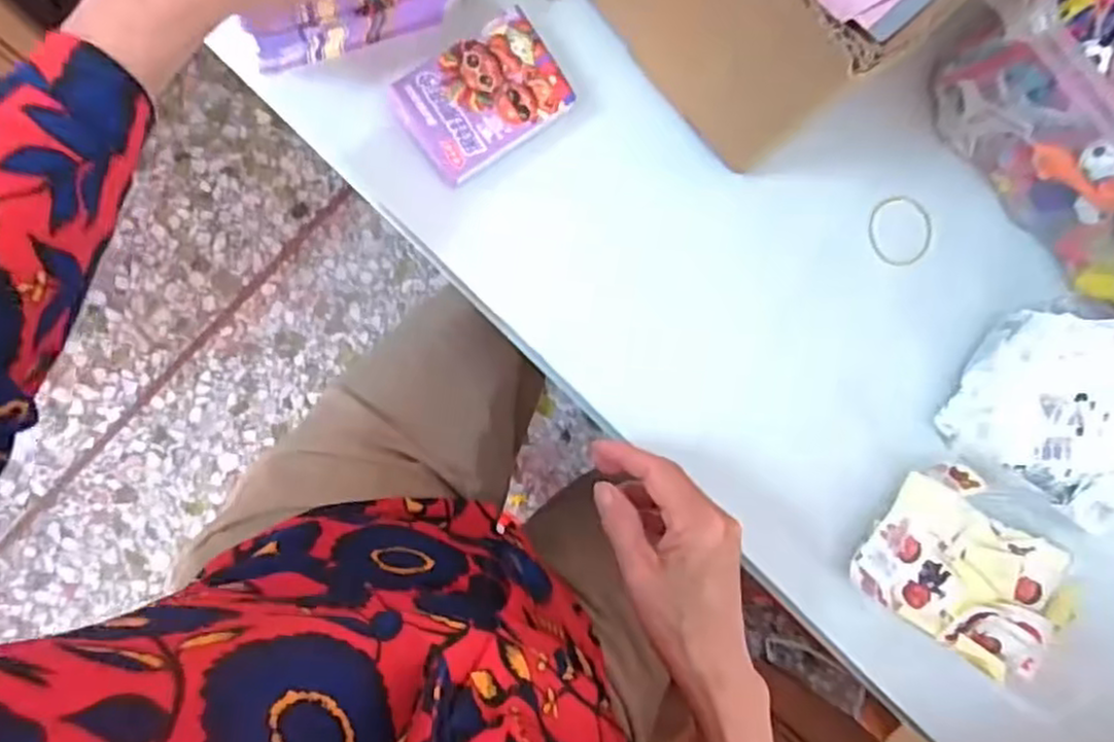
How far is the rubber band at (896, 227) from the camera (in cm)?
48.2
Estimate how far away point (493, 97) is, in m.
0.436
